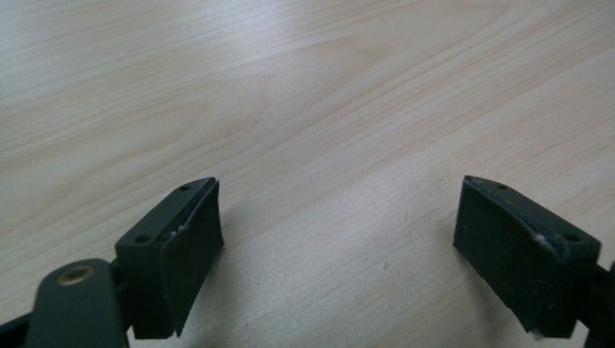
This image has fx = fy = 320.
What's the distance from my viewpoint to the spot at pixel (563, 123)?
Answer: approx. 131 mm
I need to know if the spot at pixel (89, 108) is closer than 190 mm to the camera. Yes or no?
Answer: yes
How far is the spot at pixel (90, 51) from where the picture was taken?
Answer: approx. 149 mm
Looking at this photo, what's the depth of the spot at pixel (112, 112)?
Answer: approx. 131 mm
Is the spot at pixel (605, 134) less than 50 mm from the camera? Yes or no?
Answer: no
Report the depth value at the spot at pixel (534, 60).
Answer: approx. 149 mm
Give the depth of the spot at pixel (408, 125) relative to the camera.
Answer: approx. 130 mm
